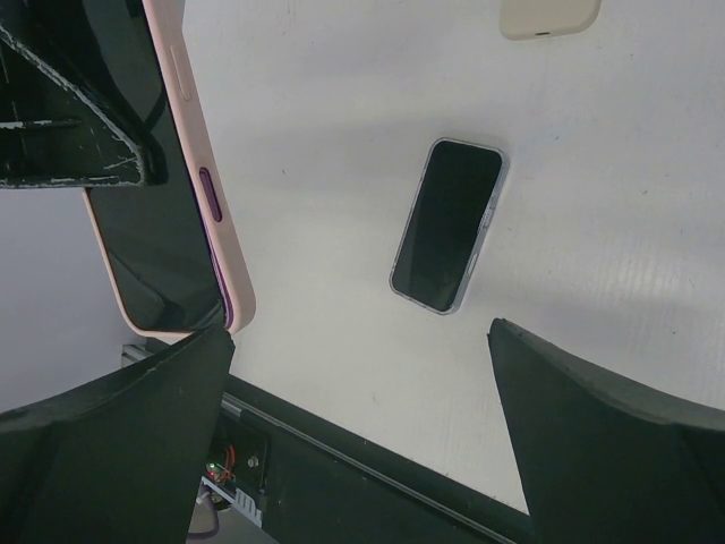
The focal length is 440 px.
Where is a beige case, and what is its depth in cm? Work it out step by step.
Pixel: (525, 17)
Edge pixels: (500, 19), (594, 19)
Size in the image = 594 - 500 = 94 px
Real size ≈ 7.5 cm
Depth = focal length * real size / size in the image = 440 * 7.5 / 94 = 35.1 cm
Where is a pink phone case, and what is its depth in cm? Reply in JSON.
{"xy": [199, 146], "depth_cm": 15.1}
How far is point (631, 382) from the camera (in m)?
0.09
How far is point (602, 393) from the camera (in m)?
0.09
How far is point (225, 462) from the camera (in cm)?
57.8
